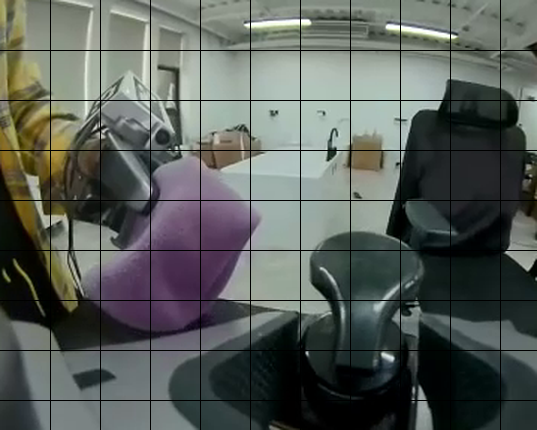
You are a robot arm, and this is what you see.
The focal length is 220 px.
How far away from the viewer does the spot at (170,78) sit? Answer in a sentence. From the viewpoint of this photo, the spot at (170,78) is 408 cm away.
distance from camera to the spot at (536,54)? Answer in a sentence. The spot at (536,54) appears at a camera distance of 140 cm.
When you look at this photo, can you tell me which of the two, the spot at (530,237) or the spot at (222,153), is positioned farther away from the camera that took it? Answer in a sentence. From the camera's viewpoint, the farther of the spot at (530,237) and the spot at (222,153) is the spot at (222,153).
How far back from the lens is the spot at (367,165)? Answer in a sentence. The spot at (367,165) is at a depth of 421 cm.
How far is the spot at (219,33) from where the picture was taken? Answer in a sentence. The scene depth at the spot at (219,33) is 420 cm.
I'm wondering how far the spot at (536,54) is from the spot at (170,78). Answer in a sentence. Between the spot at (170,78) and the spot at (536,54), the distance is 657 cm.
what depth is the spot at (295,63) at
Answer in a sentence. The estimated depth of the spot at (295,63) from the camera is 459 cm.
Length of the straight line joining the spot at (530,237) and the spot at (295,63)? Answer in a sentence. The Euclidean distance from the spot at (530,237) to the spot at (295,63) measures 545 cm.
